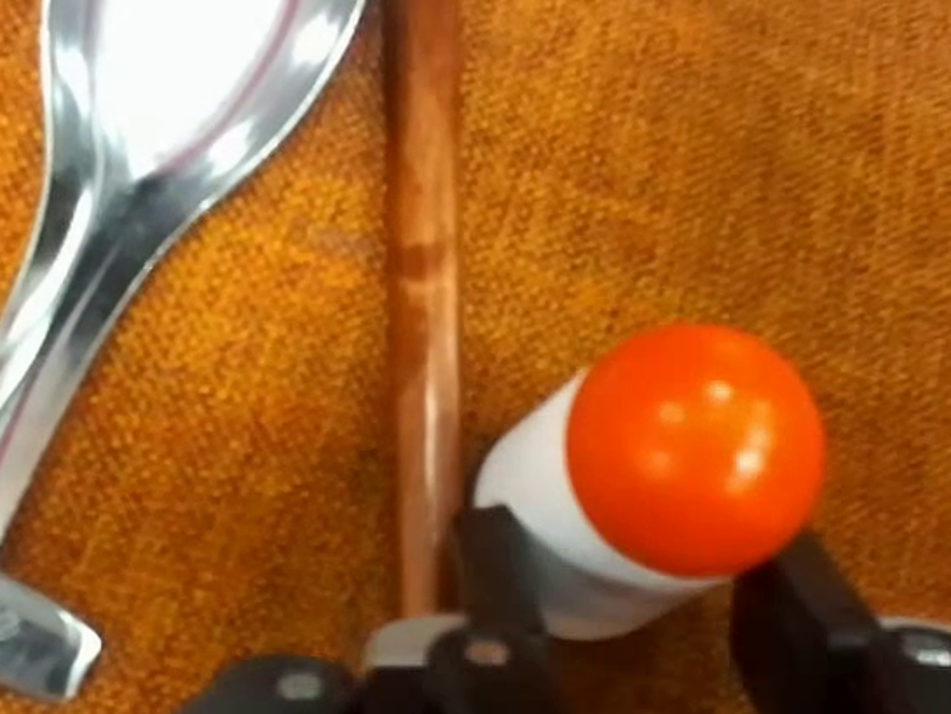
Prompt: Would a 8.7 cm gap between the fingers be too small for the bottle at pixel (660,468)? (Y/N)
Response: N.

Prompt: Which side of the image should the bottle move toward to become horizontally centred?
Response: left

